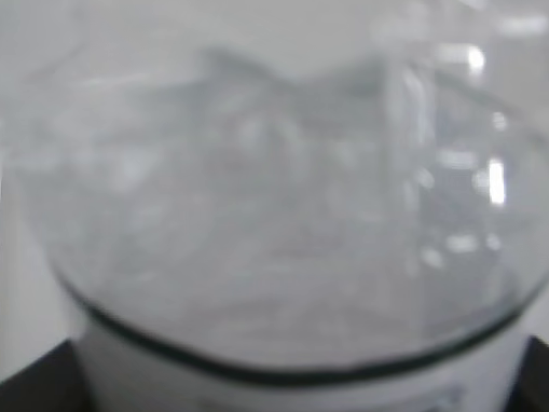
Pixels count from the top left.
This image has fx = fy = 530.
Under 270 millimeters from the camera, point 8,242? (Y/N)
N

What is the distance between point 18,294 and point 8,242, measured point to point? Report lengths in millimeters. Number only.
52

Distance of point 8,261 relative to point 11,217? Report lengths in millimeters. Number only.
36

How far is point 18,294 from me, looking through this camera? Report lengths in millimeters. Number only.
421

In this photo, does point 8,261 lie less than 990 millimeters from the point the shot was taken from? (Y/N)
Y

How far away from the viewer does point 11,217 sit? Report lengths in millimeters. Number only.
450

